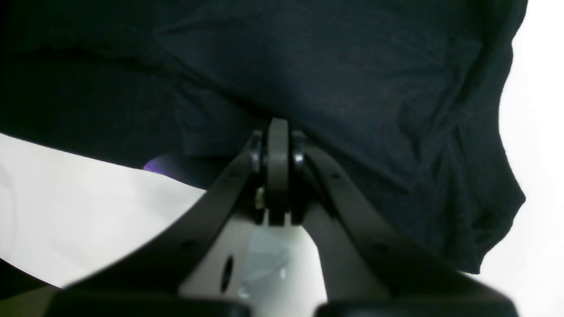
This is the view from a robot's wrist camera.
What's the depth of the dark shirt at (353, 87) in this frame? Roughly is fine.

16 cm

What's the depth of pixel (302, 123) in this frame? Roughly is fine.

16 cm

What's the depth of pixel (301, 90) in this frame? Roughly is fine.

16 cm

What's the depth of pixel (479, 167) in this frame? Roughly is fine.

16 cm

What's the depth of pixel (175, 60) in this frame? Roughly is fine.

16 cm

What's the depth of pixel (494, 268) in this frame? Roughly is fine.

17 cm

